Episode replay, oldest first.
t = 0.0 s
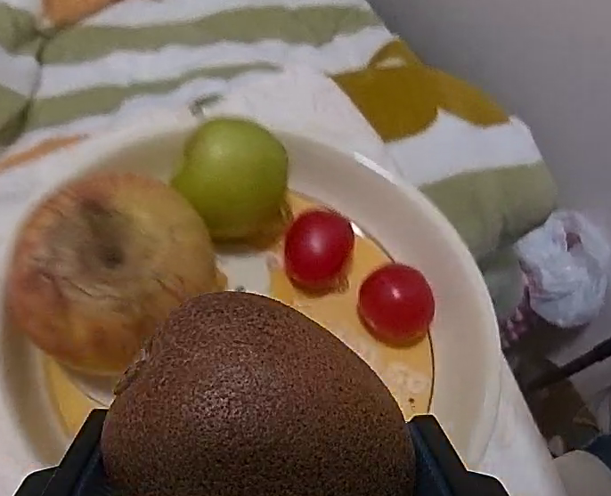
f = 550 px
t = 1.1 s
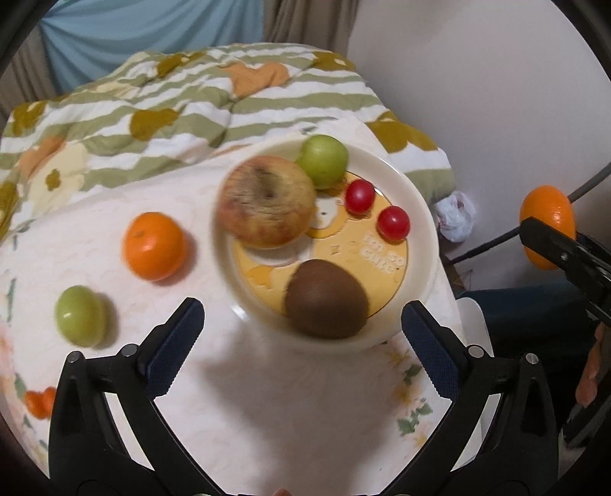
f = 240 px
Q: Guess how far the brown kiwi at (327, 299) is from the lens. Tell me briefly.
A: The brown kiwi at (327, 299) sits about 146 millimeters away.
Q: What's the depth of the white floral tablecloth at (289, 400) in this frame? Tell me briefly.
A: It's 149 millimeters away.
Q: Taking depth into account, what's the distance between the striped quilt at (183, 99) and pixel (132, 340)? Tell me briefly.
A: Approximately 675 millimeters.
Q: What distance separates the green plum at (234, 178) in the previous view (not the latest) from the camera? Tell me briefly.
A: 214 millimeters.
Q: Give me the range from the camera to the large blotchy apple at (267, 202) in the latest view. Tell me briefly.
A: The camera is 152 millimeters from the large blotchy apple at (267, 202) in the latest view.
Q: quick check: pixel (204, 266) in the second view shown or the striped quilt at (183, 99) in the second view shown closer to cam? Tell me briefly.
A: Pixel (204, 266) in the second view shown sits closer.
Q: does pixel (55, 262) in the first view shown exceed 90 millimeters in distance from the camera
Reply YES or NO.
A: YES
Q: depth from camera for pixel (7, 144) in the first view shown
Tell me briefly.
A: 493 millimeters or so.
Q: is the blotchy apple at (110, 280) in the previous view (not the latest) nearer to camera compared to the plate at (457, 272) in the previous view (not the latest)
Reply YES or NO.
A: YES
